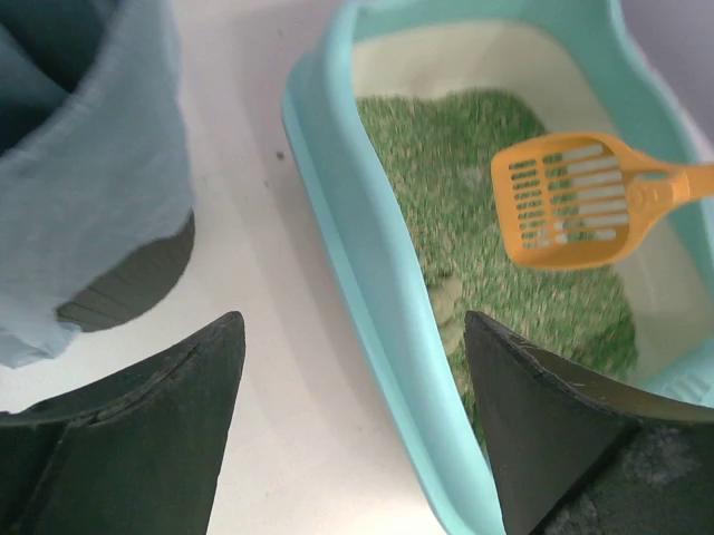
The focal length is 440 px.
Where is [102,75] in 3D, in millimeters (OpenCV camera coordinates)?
(-90, -67, 150)

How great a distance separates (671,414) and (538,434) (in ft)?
0.100

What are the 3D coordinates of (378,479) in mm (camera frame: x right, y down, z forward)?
(16, 187, 382)

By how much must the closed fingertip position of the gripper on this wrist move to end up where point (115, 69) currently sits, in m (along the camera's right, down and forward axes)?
(-0.085, -0.090, 0.004)

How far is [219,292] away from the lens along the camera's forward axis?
1.322ft

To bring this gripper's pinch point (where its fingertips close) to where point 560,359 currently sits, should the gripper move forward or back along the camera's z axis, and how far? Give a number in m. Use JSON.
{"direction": "back", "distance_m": 0.049}

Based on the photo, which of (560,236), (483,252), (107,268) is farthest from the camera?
(483,252)

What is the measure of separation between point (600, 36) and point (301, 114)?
0.905 ft

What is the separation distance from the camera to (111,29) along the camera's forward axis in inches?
6.19

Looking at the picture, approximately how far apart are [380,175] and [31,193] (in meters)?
0.190

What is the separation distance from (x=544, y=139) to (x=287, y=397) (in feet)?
0.984

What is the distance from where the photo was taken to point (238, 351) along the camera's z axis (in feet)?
0.457

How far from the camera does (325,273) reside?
427mm

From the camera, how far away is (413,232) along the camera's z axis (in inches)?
16.62

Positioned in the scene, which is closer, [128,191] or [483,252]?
[128,191]

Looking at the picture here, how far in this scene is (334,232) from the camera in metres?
0.334

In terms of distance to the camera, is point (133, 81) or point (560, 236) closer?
point (133, 81)

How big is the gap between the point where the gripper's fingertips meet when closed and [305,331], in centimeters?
26.6

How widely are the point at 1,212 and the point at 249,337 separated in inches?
10.55

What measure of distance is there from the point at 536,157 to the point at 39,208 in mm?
311

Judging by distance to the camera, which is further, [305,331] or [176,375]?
[305,331]

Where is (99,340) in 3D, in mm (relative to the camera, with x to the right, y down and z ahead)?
(-225, 63, 372)

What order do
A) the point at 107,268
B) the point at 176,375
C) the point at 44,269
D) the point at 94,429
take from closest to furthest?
1. the point at 94,429
2. the point at 176,375
3. the point at 44,269
4. the point at 107,268

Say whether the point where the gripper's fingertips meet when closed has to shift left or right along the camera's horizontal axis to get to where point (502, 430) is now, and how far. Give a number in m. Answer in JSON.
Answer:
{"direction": "right", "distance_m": 0.039}

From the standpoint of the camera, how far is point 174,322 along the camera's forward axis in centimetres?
38.8

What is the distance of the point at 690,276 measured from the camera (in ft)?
1.269

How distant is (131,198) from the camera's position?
19.5 centimetres
